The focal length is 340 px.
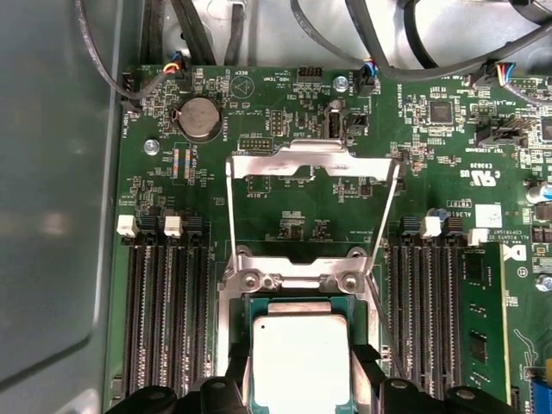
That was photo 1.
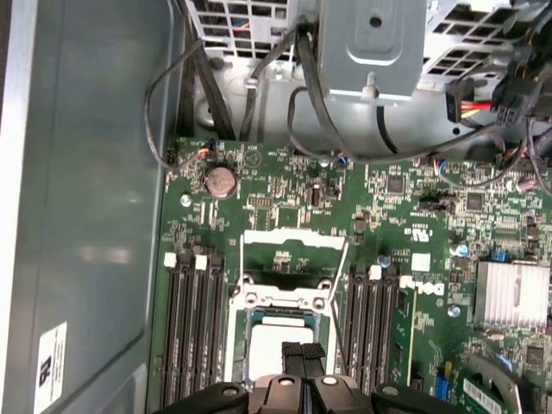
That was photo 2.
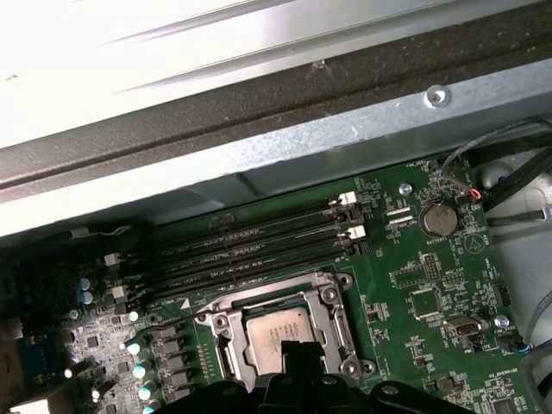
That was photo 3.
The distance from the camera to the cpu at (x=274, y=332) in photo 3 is 209 mm.
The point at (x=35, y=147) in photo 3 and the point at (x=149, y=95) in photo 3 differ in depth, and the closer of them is the point at (x=35, y=147) in photo 3.
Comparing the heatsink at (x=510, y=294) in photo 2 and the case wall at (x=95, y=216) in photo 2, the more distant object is the heatsink.
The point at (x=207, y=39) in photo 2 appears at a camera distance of 223 mm.
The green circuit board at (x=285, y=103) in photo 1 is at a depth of 174 mm.
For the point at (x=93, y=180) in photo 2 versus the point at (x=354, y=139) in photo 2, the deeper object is the point at (x=354, y=139) in photo 2.
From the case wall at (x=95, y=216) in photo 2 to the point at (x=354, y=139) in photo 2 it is 182 mm.
